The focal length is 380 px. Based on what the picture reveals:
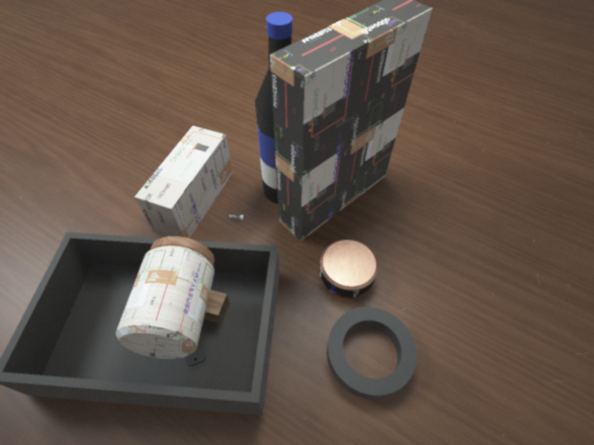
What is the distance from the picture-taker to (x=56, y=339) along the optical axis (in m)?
0.518

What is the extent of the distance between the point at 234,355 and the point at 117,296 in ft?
0.652

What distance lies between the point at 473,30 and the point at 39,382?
118.8 centimetres

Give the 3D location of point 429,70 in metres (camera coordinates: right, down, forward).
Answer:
(0.314, -0.361, 0.910)

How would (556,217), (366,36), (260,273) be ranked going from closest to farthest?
(366,36), (260,273), (556,217)

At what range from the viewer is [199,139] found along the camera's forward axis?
2.064 ft

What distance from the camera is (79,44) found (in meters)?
0.971

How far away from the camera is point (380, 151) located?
62.6 cm

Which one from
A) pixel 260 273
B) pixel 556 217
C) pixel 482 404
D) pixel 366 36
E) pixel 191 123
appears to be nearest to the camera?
pixel 366 36

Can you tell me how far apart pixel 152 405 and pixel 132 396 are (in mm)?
50

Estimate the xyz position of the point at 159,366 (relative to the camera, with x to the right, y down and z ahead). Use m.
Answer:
(-0.181, 0.189, 0.502)

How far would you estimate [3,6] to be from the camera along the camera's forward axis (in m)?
1.084

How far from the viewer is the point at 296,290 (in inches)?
22.49

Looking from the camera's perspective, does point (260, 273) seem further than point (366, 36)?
Yes

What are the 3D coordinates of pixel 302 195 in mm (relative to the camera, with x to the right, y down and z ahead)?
(7, -38, 530)

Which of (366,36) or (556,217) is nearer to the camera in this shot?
(366,36)

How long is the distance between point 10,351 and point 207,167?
1.136 feet

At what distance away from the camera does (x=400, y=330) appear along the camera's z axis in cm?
51.1

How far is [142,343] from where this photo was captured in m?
0.417

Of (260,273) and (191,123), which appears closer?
(260,273)

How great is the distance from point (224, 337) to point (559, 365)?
0.450 meters

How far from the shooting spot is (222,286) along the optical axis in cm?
57.2

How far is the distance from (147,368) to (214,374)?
0.294 feet
